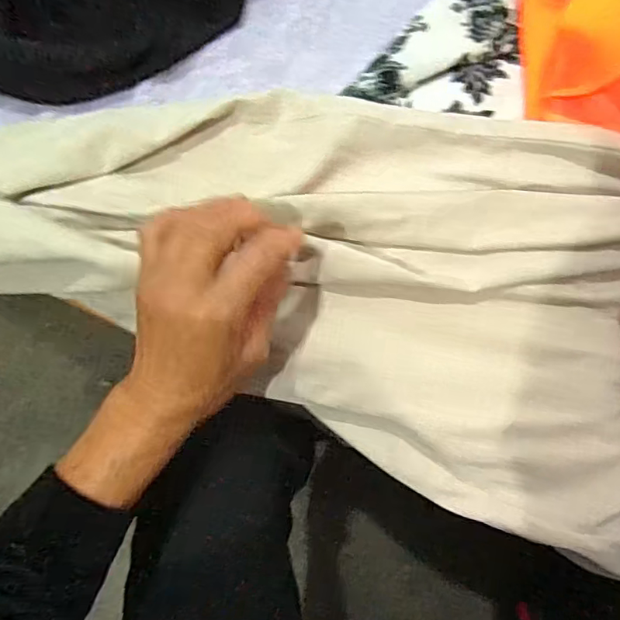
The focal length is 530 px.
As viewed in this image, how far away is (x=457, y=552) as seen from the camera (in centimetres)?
79.5

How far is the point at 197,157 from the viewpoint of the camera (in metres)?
0.429

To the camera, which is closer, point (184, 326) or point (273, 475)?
point (184, 326)

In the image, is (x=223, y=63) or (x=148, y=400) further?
(x=223, y=63)

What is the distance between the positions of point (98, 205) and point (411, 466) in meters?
0.307

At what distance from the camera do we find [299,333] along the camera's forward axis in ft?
1.339

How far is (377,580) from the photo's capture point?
817mm

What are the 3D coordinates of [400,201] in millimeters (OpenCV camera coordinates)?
(68, -76, 379)

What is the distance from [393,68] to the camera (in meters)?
0.415

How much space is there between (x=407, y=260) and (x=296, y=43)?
21.1cm

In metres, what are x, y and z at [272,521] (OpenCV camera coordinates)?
(-0.051, 0.342, 0.851)

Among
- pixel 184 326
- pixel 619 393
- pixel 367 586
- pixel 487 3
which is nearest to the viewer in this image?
pixel 184 326

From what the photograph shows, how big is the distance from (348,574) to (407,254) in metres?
0.652

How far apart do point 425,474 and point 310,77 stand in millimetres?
332

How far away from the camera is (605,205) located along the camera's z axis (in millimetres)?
340

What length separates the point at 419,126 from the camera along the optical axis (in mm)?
404

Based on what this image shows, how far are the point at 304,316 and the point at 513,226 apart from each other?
16.7 cm

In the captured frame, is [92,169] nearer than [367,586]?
Yes

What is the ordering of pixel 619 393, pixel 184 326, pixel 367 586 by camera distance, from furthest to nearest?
1. pixel 367 586
2. pixel 619 393
3. pixel 184 326

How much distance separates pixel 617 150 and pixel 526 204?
0.245 ft

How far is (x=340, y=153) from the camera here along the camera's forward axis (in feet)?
1.341

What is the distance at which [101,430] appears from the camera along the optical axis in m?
0.334

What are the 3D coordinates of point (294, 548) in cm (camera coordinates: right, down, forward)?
(-1.7, 38.3, 83.7)
